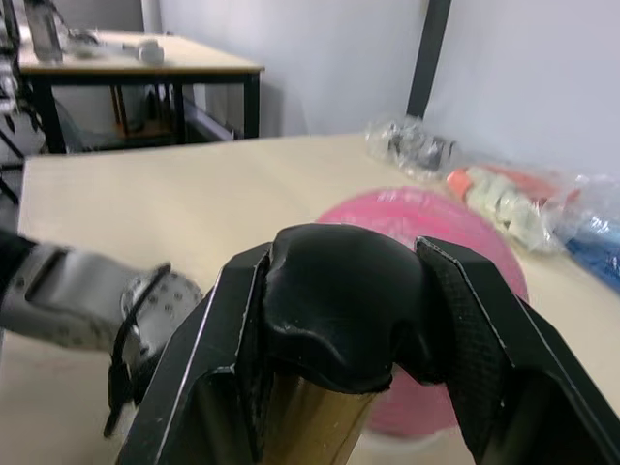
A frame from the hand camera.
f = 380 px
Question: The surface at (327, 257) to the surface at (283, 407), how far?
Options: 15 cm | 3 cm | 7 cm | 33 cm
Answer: 3 cm

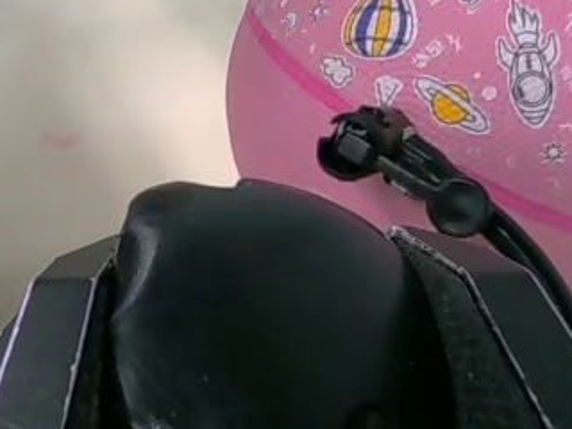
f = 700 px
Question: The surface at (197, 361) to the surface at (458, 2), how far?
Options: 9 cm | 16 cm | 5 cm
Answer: 16 cm

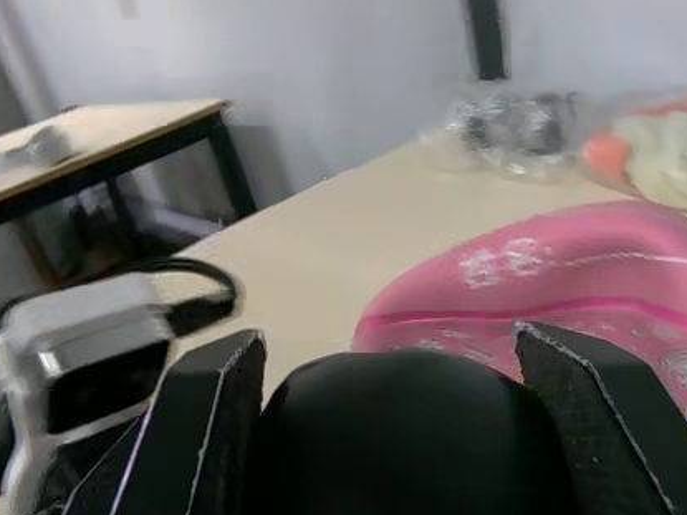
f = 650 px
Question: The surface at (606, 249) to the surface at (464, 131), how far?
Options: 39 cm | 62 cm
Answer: 62 cm

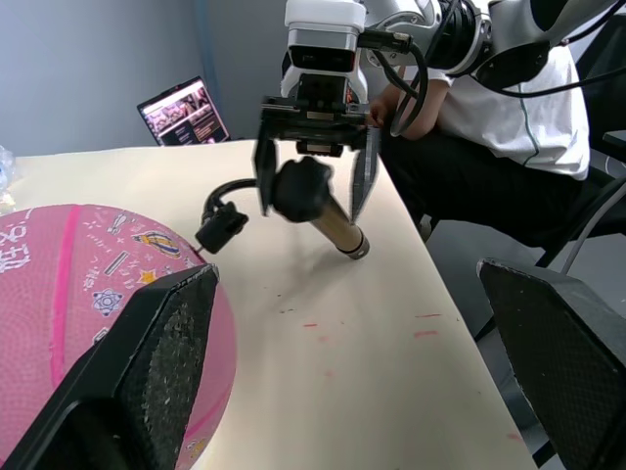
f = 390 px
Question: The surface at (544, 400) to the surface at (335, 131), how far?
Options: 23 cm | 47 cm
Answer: 23 cm

